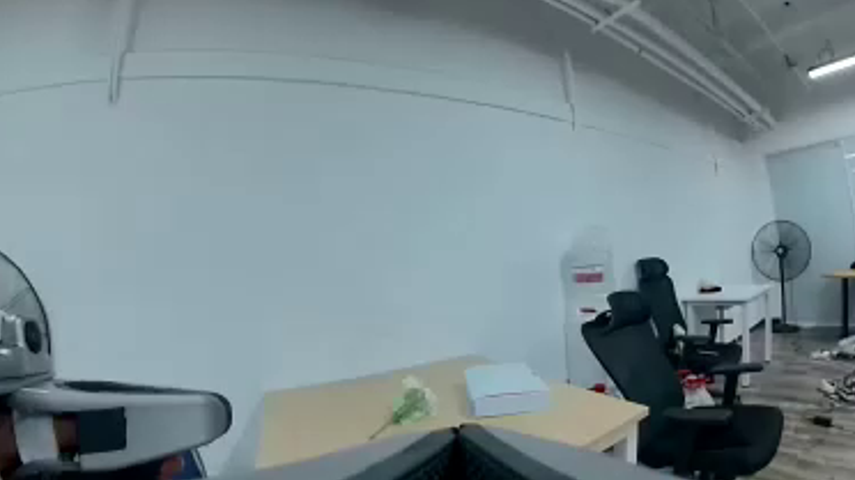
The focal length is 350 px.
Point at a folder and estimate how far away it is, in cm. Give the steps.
Pixel: (509, 393)
Endpoints: (465, 390), (548, 390)
Size in pixels = 548 − 465 = 83 px
True size ≈ 25.3 cm
Depth = focal length × true size ÷ size in pixels = 350 × 25.3 ÷ 83 = 106.7 cm
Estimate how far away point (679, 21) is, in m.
2.698
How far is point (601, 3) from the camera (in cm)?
191.7
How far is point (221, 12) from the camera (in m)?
1.277
